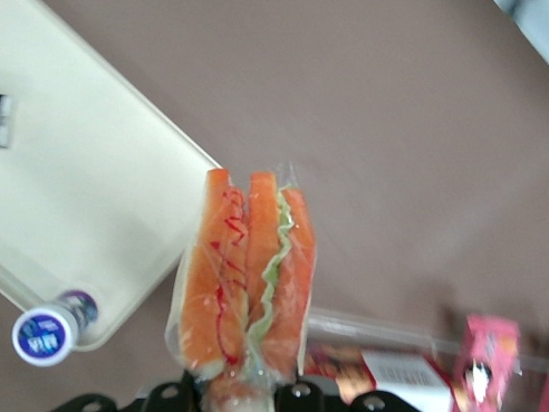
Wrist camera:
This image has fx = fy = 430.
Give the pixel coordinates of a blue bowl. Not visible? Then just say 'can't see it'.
can't see it
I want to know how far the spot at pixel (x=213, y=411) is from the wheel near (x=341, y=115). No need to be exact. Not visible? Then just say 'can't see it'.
can't see it
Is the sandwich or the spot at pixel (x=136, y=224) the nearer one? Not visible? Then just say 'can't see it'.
The sandwich
